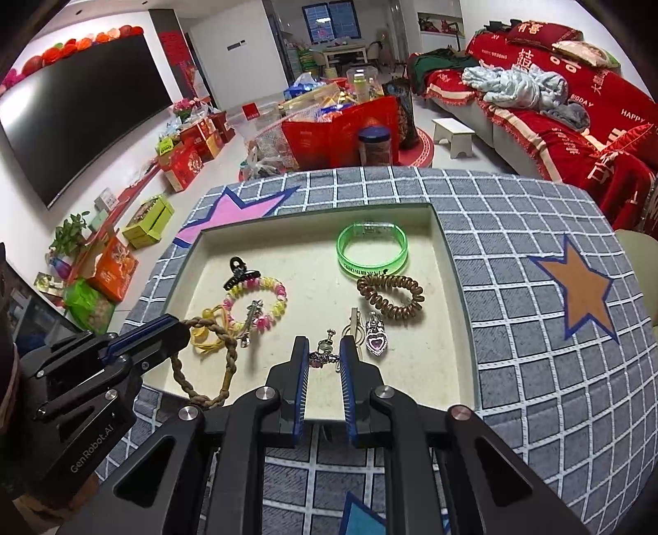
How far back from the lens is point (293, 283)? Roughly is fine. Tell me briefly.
Point (293, 283) lies at roughly 258mm from the camera.
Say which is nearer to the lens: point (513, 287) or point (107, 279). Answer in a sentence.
The nearer to the camera, of point (513, 287) and point (107, 279), is point (513, 287).
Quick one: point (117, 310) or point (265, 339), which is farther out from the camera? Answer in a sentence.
Comparing point (265, 339) with point (117, 310), the object at greater depth is point (117, 310).
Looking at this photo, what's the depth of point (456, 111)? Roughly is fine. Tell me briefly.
The photo places point (456, 111) at a depth of 1347mm.
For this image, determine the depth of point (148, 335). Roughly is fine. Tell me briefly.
The camera's distance to point (148, 335) comes out to 120mm.
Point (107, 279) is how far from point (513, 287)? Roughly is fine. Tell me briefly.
Straight-line distance, point (513, 287) to point (107, 279): 1690mm.
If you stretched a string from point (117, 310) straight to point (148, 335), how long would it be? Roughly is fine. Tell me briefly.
Taking depth into account, point (117, 310) and point (148, 335) are 1533mm apart.
